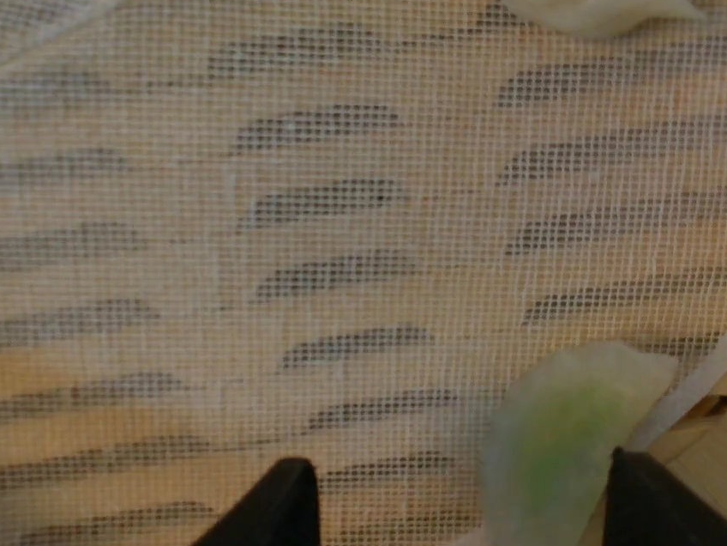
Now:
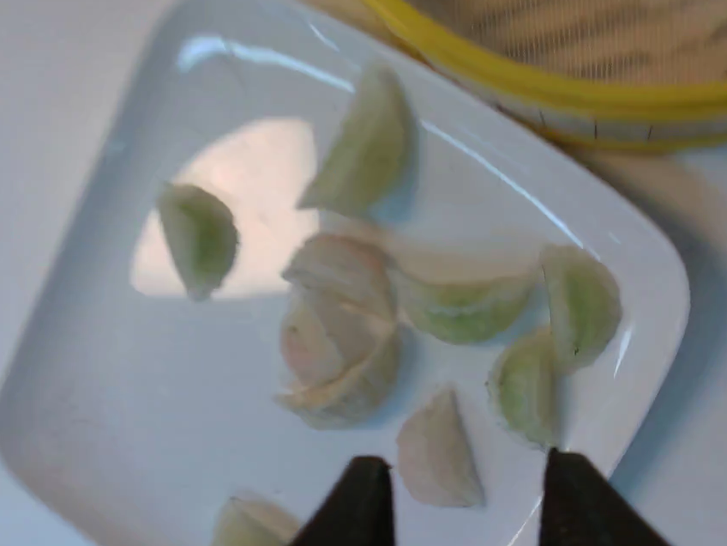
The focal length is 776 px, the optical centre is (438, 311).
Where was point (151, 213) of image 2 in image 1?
out of view
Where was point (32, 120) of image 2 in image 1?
out of view
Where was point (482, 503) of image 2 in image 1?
out of view
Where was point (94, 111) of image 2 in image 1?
out of view
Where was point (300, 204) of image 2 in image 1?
out of view
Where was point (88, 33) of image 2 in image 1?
out of view
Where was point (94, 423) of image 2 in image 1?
out of view
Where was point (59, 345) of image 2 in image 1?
out of view
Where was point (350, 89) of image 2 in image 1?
out of view
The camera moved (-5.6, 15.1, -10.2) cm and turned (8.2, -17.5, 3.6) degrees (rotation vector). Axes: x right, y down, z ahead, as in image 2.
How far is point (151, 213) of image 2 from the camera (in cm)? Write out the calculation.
In image 1: out of view, so can't triangulate
Depth ≈ 31.6 cm
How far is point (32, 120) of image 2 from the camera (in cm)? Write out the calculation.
In image 1: out of view, so can't triangulate
Depth ≈ 32.3 cm
